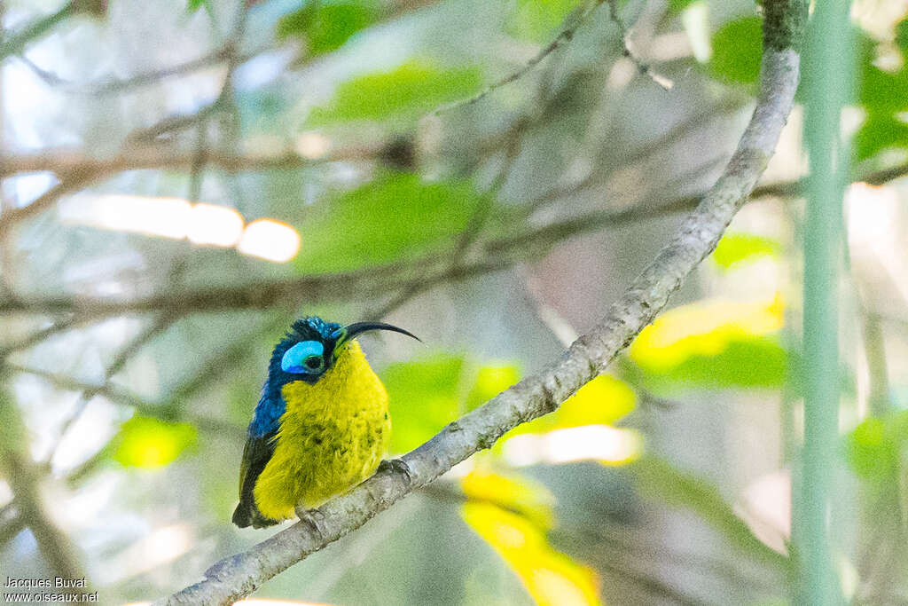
dist the green leaf near (385, 222) to the spot at (82, 373) = 6.2 inches
the spot at (231, 364) / the spot at (129, 168) distance = 4.3 inches
depth of the green leaf near (385, 222) = 21.7 inches
the spot at (45, 149) observed depth = 20.3 inches
the spot at (231, 364) depth (from camera) = 22.8 inches
